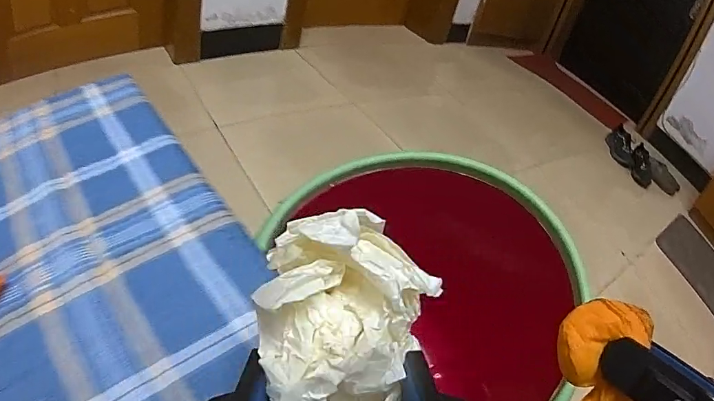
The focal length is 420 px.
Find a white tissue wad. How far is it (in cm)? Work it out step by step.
Pixel: (338, 312)
Endpoints: (256, 306), (418, 346)
Size in pixels = √((418 - 256)² + (346 - 306)²) = 167 px
True size ≈ 4.8 cm
Depth = focal length × true size / size in pixels = 420 × 4.8 / 167 = 12.1 cm
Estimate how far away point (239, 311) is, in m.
0.201
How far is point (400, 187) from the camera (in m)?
0.352
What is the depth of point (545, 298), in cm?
31.1
